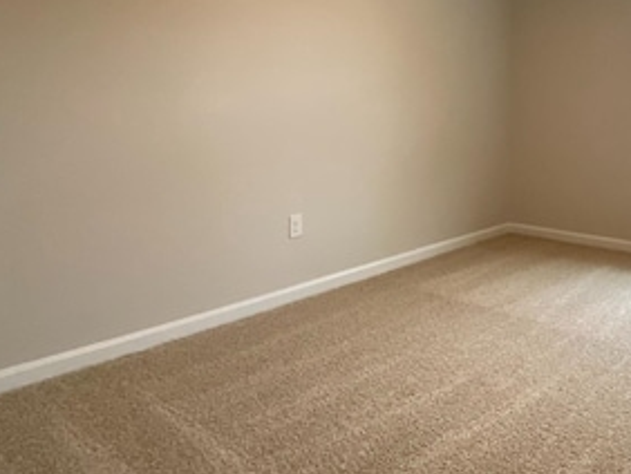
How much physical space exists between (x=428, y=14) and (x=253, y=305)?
2081 millimetres

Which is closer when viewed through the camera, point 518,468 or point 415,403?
point 518,468

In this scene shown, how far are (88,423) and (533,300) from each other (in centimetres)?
200

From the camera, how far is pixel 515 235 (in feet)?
14.7

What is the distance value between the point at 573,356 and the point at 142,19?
2.31 metres

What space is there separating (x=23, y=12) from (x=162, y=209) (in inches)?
36.9

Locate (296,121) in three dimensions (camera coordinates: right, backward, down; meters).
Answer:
(-0.08, -3.24, -0.63)

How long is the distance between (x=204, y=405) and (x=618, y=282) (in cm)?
228

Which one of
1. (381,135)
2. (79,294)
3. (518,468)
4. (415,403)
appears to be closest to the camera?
(518,468)

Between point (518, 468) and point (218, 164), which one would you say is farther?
point (218, 164)

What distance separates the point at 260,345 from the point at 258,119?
108 centimetres

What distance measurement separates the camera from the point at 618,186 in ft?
12.5

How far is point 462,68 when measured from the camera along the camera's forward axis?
3980 millimetres

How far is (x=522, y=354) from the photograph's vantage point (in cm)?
248

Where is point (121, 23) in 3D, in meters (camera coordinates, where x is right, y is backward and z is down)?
(-0.77, -2.62, -0.90)

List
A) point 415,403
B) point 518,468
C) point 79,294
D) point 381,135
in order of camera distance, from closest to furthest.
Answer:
point 518,468 → point 415,403 → point 79,294 → point 381,135

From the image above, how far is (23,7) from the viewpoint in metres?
2.42

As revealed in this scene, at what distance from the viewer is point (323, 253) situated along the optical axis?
11.5ft

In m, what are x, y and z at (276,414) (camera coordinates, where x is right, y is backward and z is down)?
(-0.09, -2.26, 0.58)

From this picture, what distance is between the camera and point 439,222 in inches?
161

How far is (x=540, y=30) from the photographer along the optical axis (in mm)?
4057

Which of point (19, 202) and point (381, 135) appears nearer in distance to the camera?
point (19, 202)

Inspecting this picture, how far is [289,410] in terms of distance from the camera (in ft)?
7.47
